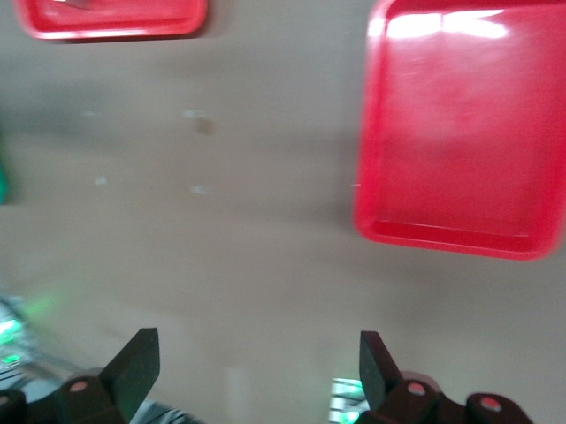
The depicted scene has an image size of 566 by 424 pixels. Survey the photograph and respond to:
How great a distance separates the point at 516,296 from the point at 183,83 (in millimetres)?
607

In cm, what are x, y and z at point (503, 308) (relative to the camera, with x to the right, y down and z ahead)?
(33.7, 14.7, 52.3)

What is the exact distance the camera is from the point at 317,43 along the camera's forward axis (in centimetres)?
46.2

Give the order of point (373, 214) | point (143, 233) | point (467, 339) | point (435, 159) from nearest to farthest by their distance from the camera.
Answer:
point (435, 159)
point (373, 214)
point (467, 339)
point (143, 233)

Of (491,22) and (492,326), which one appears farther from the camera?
(492,326)

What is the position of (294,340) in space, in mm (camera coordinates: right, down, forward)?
(17, 249, 668)

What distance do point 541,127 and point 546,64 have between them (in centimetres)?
7.3

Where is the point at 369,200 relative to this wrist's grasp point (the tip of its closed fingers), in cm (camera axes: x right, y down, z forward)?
(13.5, -7.9, 34.1)

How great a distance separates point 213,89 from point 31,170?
46.2cm

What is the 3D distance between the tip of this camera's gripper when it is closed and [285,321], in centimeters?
51.5

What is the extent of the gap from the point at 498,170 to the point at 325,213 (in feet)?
0.811

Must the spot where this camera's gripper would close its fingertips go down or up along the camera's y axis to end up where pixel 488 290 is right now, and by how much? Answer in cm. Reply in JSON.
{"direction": "down", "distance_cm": 5.8}

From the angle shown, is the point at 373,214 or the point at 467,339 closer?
the point at 373,214

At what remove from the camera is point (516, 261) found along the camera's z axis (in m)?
0.492

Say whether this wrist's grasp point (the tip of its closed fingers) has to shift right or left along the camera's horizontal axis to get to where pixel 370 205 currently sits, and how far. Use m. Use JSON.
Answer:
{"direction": "right", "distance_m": 0.138}

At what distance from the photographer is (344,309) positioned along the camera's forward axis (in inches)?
23.94

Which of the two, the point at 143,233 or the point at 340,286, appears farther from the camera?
the point at 143,233

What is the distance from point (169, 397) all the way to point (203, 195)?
57.1 cm

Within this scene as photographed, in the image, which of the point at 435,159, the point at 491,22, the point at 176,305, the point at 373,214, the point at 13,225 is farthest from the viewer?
the point at 13,225

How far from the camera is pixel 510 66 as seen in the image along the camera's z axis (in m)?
0.409

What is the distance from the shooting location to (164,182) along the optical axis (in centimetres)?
61.8

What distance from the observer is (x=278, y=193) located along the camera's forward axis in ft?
1.846

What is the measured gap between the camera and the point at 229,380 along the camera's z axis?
764 mm

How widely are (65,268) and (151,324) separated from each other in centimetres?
24.1

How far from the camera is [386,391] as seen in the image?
0.112 m

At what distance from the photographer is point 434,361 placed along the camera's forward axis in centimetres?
59.4

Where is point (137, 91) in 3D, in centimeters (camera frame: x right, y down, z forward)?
(-24.6, -20.3, 56.6)
